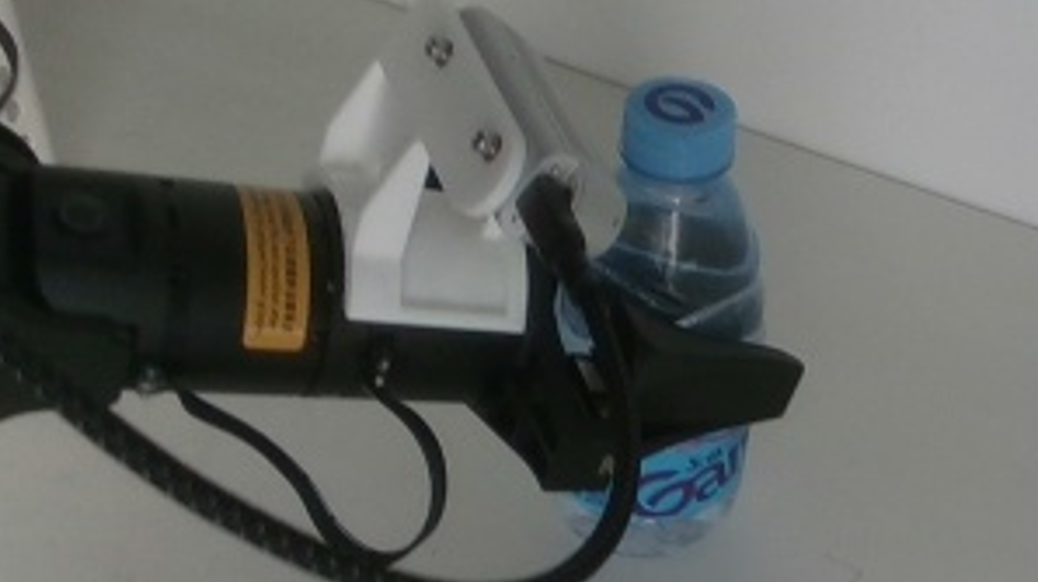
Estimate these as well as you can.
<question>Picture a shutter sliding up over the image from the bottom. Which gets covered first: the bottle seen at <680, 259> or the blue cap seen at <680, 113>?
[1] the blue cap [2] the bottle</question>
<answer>2</answer>
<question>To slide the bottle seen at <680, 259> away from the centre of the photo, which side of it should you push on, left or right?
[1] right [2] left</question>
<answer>2</answer>
